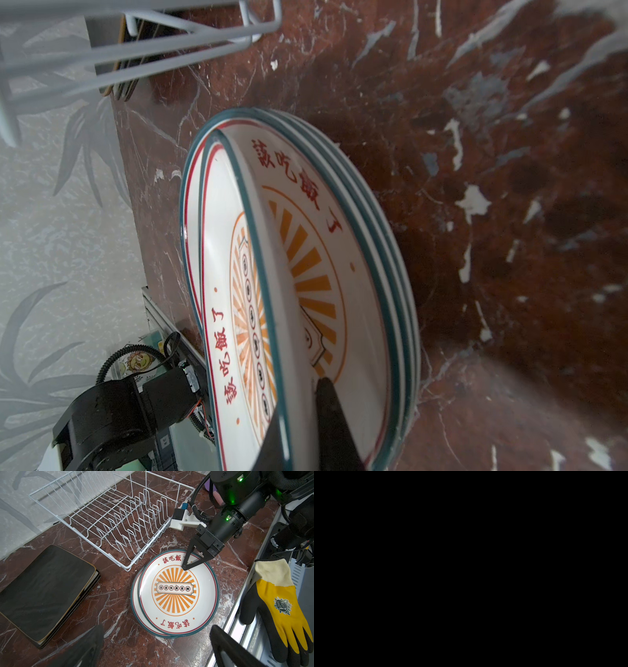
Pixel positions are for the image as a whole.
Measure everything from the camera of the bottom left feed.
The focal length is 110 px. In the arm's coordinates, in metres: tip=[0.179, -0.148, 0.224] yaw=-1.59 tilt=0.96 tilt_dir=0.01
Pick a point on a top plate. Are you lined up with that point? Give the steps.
Top plate: at (176, 588)
Spot straight below the gripper: (158, 631)
Gap right in the image: about 0.050 m
Gap up in the image: about 0.097 m
Image right, in the arm's axes = (cos(yaw), sin(yaw)) = (cos(-1.59), sin(-1.59)) = (-0.019, -1.000)
Image up, in the arm's axes = (-sin(yaw), cos(yaw)) = (1.000, -0.019)
Move = gap right * image right + gap up * image up = 0.050 * (-0.019, -1.000) + 0.097 * (1.000, -0.019) = (0.096, -0.052) m
Target = tip + move = (0.179, -0.148) + (0.096, -0.052) = (0.275, -0.200) m
Distance to move = sqrt(0.096^2 + (-0.052)^2) = 0.109 m
Lined up (within 0.02 m)? 0.109 >= 0.02, so no
